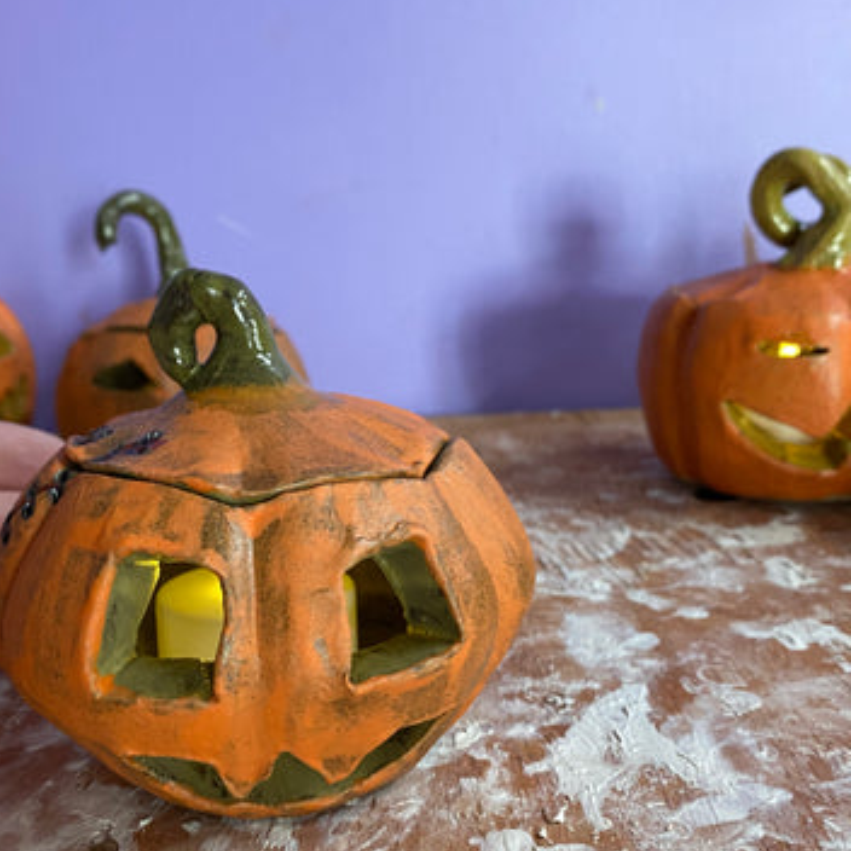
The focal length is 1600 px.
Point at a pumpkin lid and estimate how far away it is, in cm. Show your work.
Location: (250, 409)
Endpoints: (71, 438), (438, 453)
Size in the image = √((438 − 71)² + (453 − 438)²) = 367 px
True size ≈ 7.5 cm
Distance = focal length × true size / size in the image = 1600 × 7.5 / 367 = 32.7 cm
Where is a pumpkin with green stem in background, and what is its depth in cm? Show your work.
Location: (124, 334)
Endpoints: (97, 426), (163, 206)
Size in the image = √((163 − 97)² + (426 − 206)²) = 230 px
True size ≈ 8.1 cm
Distance = focal length × true size / size in the image = 1600 × 8.1 / 230 = 56.3 cm
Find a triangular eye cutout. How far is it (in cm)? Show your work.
Location: (400, 612)
Endpoints: (392, 673), (407, 542)
Size in the image = √((407 − 392)² + (673 − 542)²) = 132 px
True size ≈ 2.7 cm
Distance = focal length × true size / size in the image = 1600 × 2.7 / 132 = 32.7 cm
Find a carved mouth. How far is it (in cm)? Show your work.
Location: (281, 774)
Endpoints: (134, 765), (433, 726)
Size in the image = √((433 − 134)² + (765 − 726)²) = 302 px
True size ≈ 6.1 cm
Distance = focal length × true size / size in the image = 1600 × 6.1 / 302 = 32.3 cm
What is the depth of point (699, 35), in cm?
61.6
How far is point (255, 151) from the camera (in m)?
0.627
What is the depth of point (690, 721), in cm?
36.8
